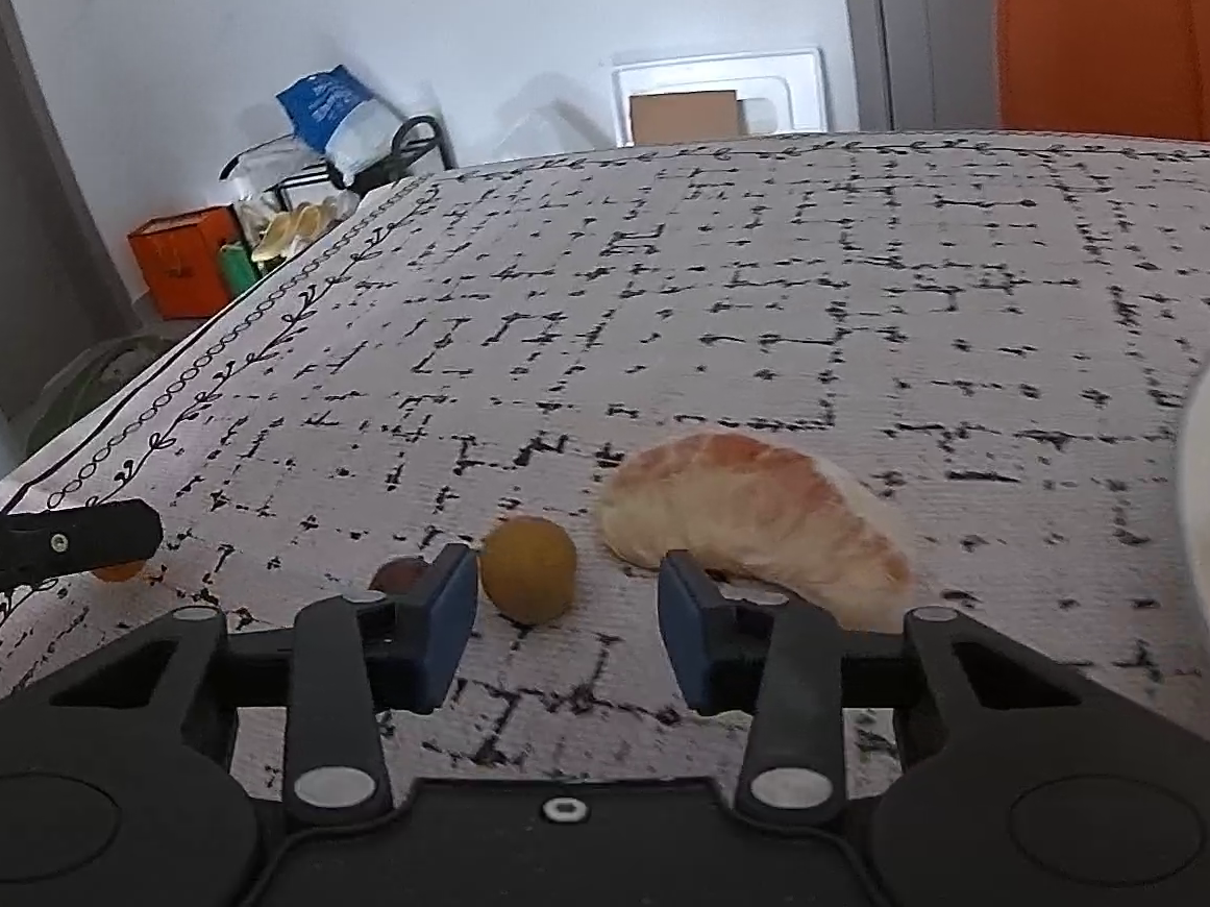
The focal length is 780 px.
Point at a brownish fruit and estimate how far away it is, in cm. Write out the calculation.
Location: (528, 562)
Edge pixels: (528, 517), (528, 624)
Apparent size = 624 - 517 = 107 px
Real size ≈ 2.7 cm
Depth = focal length * real size / apparent size = 780 * 2.7 / 107 = 19.7 cm
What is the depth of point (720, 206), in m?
0.373
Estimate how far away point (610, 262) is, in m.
0.350
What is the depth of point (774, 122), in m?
1.566
